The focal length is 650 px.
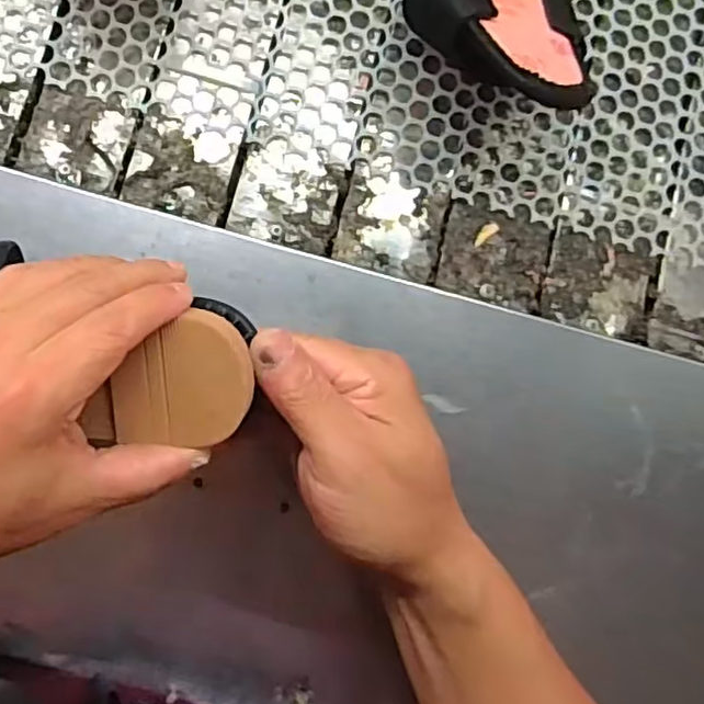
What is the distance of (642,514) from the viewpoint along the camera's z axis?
42.7 cm

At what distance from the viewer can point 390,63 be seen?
396 mm

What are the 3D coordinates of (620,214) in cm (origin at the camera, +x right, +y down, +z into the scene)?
(16.1, -9.1, 44.0)

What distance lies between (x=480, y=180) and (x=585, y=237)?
0.236 ft

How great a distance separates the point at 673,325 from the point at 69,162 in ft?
1.241

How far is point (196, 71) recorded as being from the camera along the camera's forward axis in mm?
368

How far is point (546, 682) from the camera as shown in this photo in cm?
31.4

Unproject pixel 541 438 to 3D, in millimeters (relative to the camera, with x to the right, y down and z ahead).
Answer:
(97, 40, 404)

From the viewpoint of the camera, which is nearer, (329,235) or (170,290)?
(170,290)

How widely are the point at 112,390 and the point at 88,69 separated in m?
0.213

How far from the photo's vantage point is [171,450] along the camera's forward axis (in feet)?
0.868

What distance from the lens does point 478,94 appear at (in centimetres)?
41.3

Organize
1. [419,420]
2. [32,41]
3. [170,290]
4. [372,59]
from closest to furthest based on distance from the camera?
[170,290]
[419,420]
[32,41]
[372,59]

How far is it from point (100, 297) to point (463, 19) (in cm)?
23.3

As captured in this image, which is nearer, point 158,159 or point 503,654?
point 503,654

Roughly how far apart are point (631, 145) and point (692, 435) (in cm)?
17.4

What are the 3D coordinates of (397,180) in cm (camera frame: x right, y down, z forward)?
(2.6, -10.8, 40.2)

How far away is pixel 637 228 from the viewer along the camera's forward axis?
44.2cm

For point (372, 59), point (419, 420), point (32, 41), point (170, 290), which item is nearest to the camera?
point (170, 290)

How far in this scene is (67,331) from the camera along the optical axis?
217 millimetres

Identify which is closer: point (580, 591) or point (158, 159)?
point (158, 159)

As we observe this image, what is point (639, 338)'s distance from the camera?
44.5 cm

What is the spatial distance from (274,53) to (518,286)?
0.677 feet
